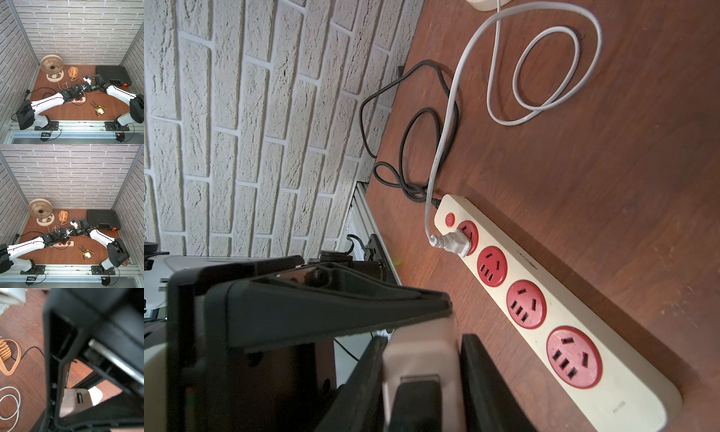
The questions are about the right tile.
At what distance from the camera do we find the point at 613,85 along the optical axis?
0.624 ft

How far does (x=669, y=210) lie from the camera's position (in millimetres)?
161

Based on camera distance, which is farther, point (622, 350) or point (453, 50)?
point (453, 50)

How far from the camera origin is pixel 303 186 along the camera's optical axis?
62.2cm

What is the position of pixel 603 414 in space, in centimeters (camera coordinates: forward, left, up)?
(16.0, -11.0, -11.9)

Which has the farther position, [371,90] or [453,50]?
[371,90]

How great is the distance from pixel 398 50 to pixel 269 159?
382 mm

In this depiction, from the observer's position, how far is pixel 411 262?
1.363 ft

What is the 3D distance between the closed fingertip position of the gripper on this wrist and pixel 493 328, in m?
0.194

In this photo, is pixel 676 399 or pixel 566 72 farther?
pixel 566 72

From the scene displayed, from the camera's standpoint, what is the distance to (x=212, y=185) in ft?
1.763

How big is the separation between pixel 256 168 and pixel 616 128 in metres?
0.663

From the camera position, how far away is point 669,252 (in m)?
0.159

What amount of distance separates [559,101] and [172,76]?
631 millimetres

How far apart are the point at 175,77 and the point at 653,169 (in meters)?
0.696

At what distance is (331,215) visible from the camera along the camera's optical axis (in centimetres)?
70.2

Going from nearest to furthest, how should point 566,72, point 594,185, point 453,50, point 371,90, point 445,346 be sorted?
1. point 445,346
2. point 594,185
3. point 566,72
4. point 453,50
5. point 371,90

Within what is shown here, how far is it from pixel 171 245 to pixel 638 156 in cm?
87.4

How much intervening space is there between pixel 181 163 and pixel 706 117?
0.775 metres

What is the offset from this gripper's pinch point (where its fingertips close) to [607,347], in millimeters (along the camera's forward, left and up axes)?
(65, -116, -31)

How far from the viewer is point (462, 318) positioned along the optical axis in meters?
0.308

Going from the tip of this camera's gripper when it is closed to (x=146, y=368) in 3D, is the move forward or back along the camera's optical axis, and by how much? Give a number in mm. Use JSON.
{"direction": "back", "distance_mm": 18}

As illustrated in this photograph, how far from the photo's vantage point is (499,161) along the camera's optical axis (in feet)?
0.907

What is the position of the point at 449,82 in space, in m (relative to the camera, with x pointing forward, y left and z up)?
(0.366, -0.025, 0.189)

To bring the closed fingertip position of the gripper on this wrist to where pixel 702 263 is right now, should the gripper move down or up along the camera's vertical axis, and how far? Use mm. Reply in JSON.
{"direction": "up", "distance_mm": 23}

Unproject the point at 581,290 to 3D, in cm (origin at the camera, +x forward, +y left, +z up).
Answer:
(19.9, -12.1, -5.6)

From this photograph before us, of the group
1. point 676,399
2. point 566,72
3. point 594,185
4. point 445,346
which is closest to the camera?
point 445,346
